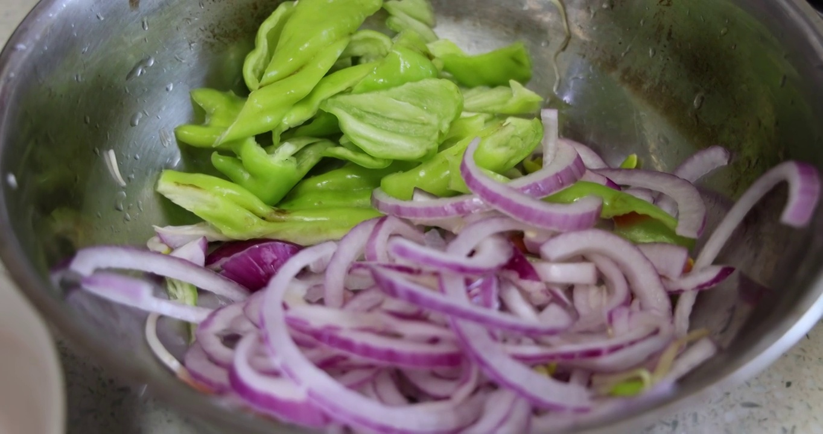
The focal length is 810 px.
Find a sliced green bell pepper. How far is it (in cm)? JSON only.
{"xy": [399, 117], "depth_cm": 28.1}
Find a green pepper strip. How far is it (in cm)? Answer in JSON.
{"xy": [256, 213], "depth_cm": 27.4}
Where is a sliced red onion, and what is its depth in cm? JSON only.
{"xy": [463, 310], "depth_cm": 21.4}
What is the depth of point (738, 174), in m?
0.264
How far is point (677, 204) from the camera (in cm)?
26.6
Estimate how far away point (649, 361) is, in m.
0.218
